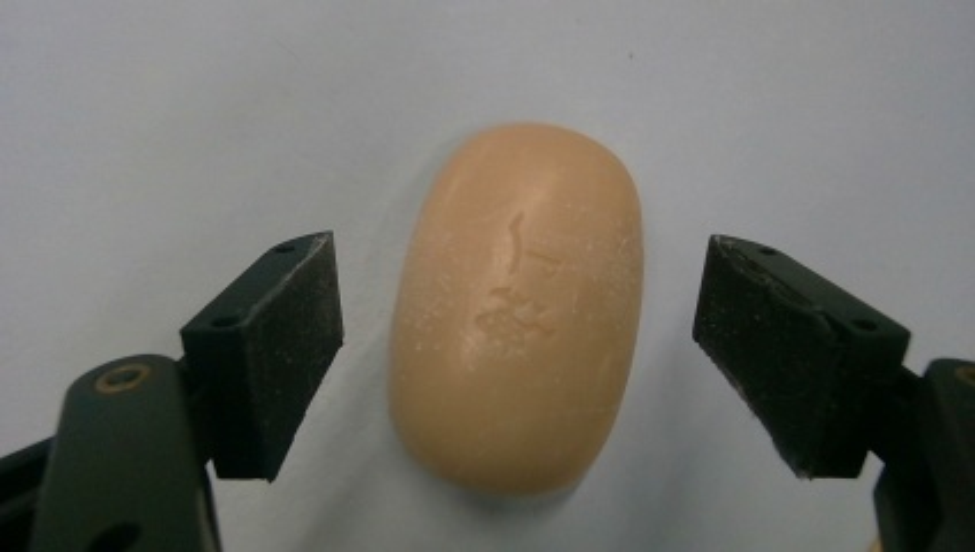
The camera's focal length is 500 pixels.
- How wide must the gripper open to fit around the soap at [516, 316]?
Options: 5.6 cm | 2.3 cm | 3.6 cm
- 5.6 cm
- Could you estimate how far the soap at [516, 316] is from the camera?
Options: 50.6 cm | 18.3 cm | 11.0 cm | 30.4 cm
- 11.0 cm
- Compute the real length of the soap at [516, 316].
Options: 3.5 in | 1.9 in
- 3.5 in
